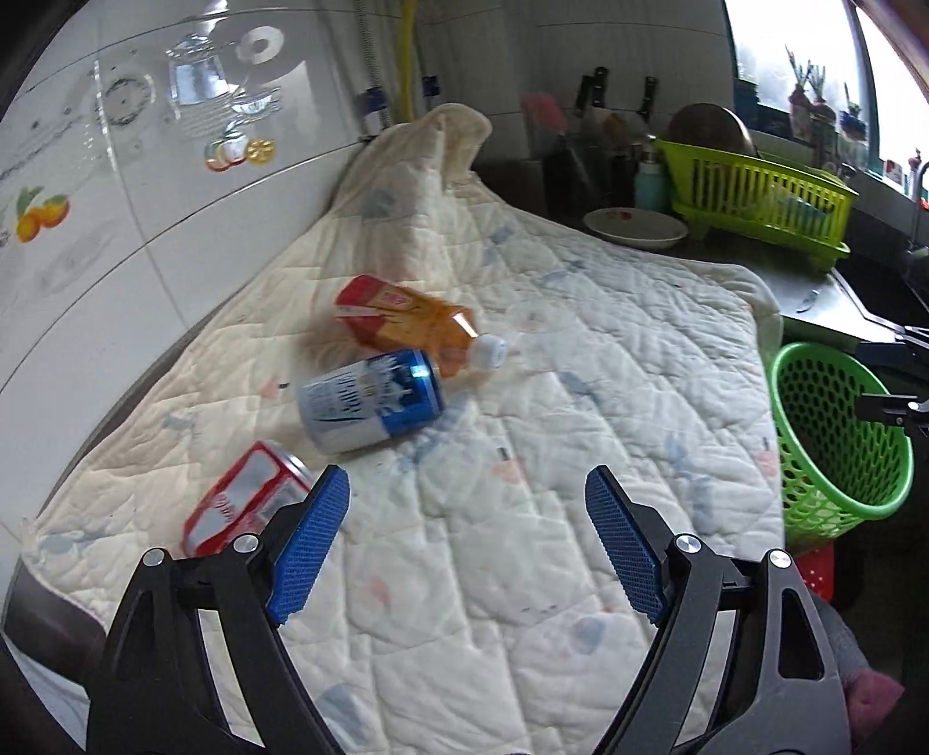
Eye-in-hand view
Query: Split the photo with one vertical cut so the orange bottle at (413, 326) and the red can at (244, 500) land in different parts: is the orange bottle at (413, 326) in the left or right part?
Result: right
Query: Would the orange bottle at (413, 326) need a longer hook than the red can at (244, 500) to pull it in to the camera?
Result: yes
Query: Right or left: which direction should I push the red can at (244, 500) to close its gap with the photo's centre line?
Result: right
